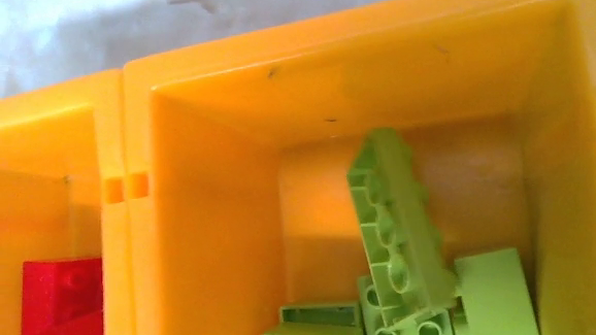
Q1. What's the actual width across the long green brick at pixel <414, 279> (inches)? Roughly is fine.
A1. 1

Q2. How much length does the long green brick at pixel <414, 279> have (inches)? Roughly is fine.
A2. 3

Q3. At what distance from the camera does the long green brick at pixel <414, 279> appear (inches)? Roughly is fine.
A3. 5

